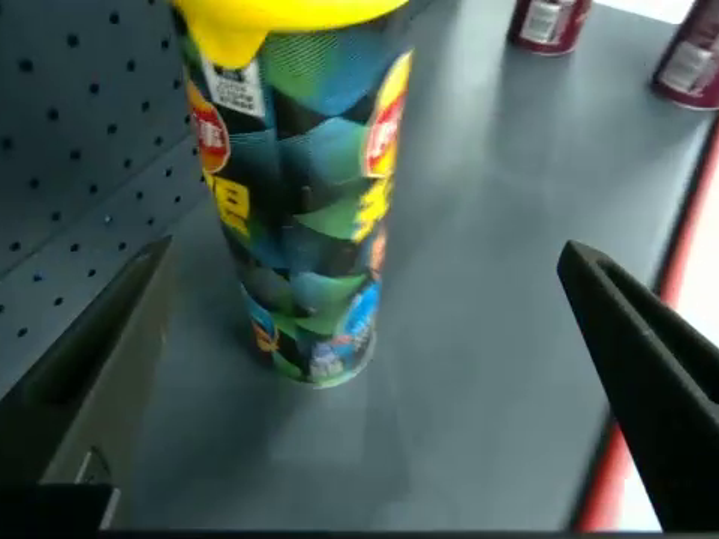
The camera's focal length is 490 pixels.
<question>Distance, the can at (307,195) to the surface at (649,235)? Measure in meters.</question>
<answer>They're about 0.283 m apart.</answer>
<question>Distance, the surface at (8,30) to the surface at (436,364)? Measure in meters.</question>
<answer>They're about 0.262 m apart.</answer>
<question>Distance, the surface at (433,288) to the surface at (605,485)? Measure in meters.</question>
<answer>They're about 0.138 m apart.</answer>
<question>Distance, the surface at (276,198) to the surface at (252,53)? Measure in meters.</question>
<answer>They're about 0.049 m apart.</answer>
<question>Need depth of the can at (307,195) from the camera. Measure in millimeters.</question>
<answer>Somewhere near 155 mm.</answer>
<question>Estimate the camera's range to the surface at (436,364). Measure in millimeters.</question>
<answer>279 mm from the camera.</answer>
